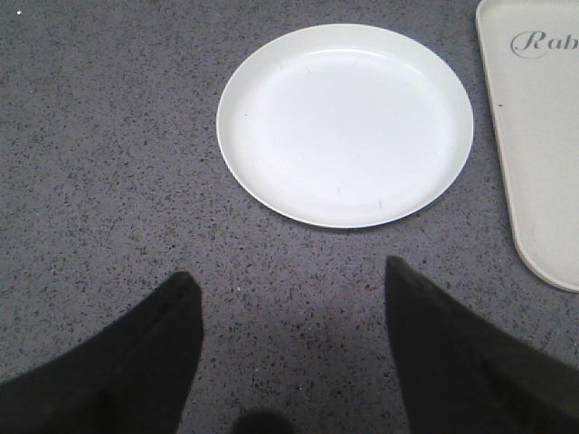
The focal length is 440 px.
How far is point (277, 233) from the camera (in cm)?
30.3
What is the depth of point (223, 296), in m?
0.284
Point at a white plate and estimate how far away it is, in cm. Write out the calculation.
Pixel: (345, 119)
Edge pixels: (217, 126), (472, 126)
Size in pixels = 472 - 217 = 255 px
Physical size ≈ 18.3 cm
Depth = focal length · physical size / size in pixels = 440 · 18.3 / 255 = 31.6 cm
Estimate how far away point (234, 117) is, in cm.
34.3
